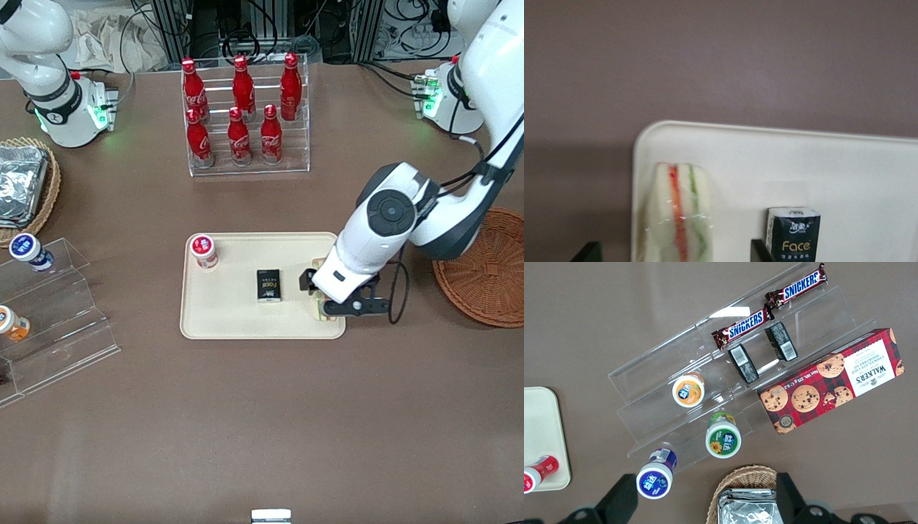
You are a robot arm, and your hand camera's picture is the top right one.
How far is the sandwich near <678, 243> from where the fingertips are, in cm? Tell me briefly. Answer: The distance separating the sandwich near <678, 243> from the fingertips is 6.4 centimeters.
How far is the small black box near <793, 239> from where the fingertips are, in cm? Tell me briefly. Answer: The distance separating the small black box near <793, 239> from the fingertips is 15.1 centimeters.
